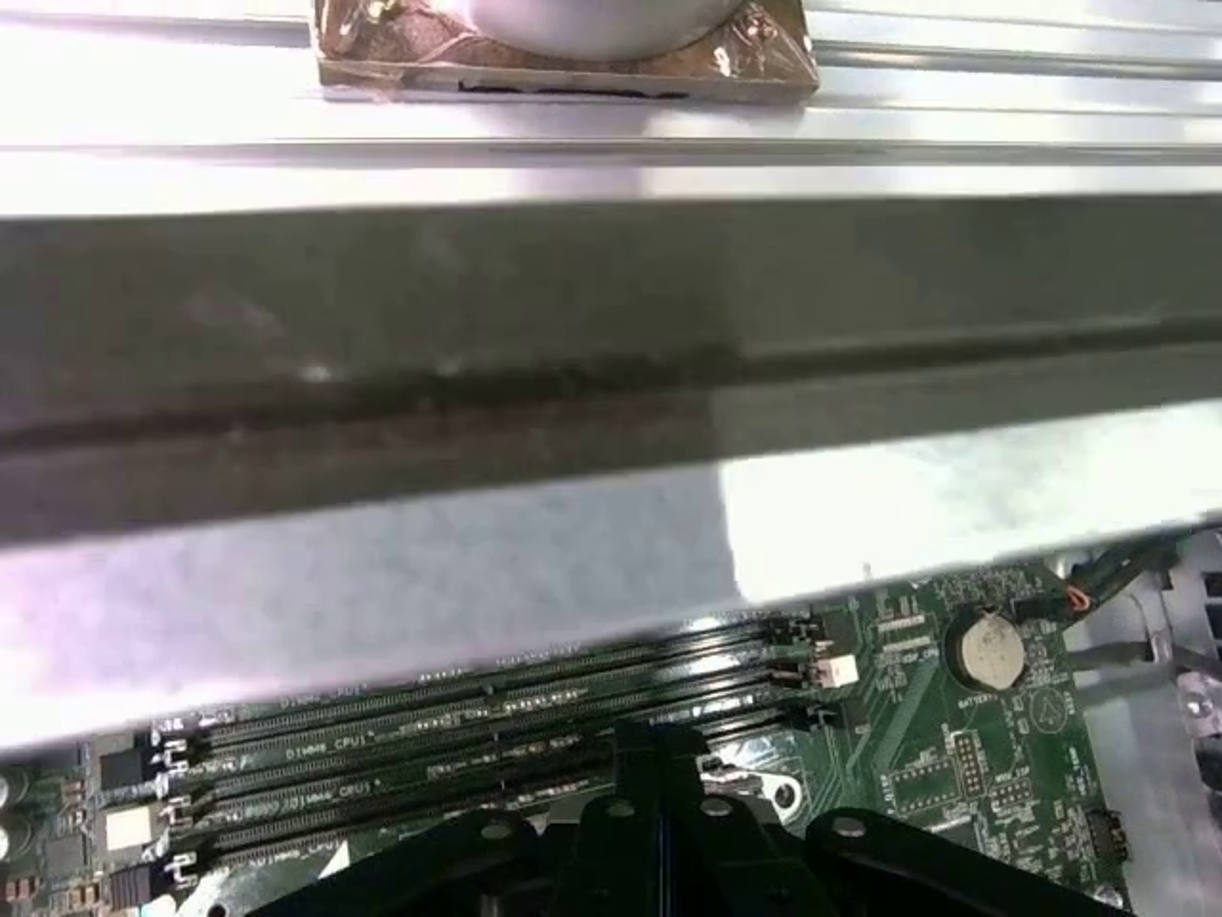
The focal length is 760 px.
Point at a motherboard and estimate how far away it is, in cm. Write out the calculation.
Position in the image: (913, 702)
Edges: (65, 748), (1087, 735)
Apparent size = √((1087 − 65)² + (748 − 735)²) = 1022 px
Real size ≈ 25.0 cm
Distance = focal length × real size / apparent size = 760 × 25.0 / 1022 = 18.6 cm
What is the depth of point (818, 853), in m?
0.105
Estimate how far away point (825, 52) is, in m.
0.264
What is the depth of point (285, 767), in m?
0.156
